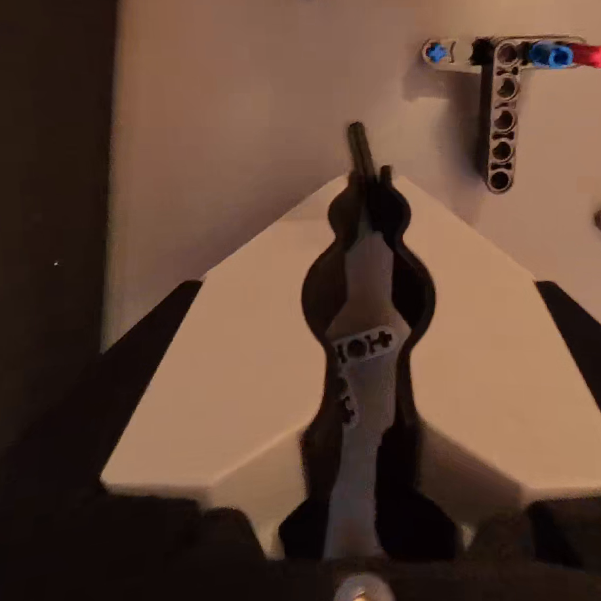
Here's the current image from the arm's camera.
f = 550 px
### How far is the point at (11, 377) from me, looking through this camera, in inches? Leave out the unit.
5.4

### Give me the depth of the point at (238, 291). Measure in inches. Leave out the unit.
3.7

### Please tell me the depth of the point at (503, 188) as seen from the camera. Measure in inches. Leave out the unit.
5.4

